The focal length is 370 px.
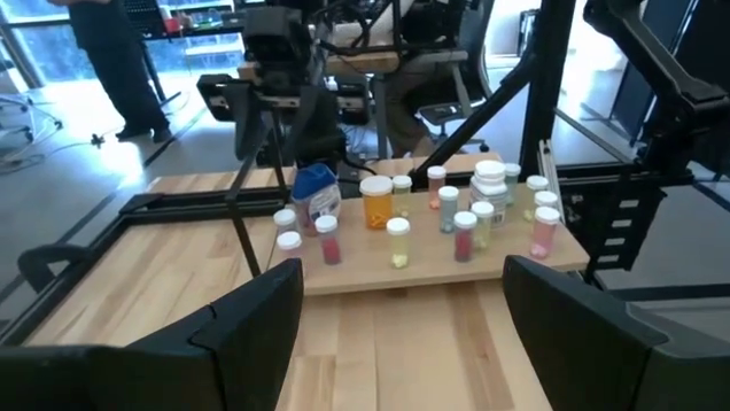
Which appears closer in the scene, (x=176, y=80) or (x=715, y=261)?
(x=715, y=261)

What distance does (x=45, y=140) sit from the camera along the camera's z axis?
11.529ft

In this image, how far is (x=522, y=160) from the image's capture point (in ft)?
1.998

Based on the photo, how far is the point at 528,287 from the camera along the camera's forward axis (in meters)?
0.090

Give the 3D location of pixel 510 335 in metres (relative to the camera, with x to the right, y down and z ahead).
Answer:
(0.165, 0.148, 0.417)

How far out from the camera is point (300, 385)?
39.0 cm

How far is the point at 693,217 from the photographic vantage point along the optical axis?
1.890m

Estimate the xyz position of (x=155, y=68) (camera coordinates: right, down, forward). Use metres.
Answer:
(-2.248, -1.472, 3.998)

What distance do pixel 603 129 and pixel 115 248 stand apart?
3.356 meters

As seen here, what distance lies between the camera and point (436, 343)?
1.368 feet

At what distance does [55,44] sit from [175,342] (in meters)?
5.286

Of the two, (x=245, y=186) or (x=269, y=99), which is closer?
(x=269, y=99)

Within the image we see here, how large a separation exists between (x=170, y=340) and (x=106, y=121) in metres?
4.546

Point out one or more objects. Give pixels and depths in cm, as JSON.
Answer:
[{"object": "orange bottle", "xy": [379, 200], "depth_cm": 50.4}, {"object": "larger blue-and-white bottle", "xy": [316, 200], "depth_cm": 49.7}]

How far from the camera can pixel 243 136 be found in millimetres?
367

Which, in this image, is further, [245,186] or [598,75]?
[598,75]

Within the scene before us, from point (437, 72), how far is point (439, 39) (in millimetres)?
177

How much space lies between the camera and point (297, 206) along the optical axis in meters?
0.501
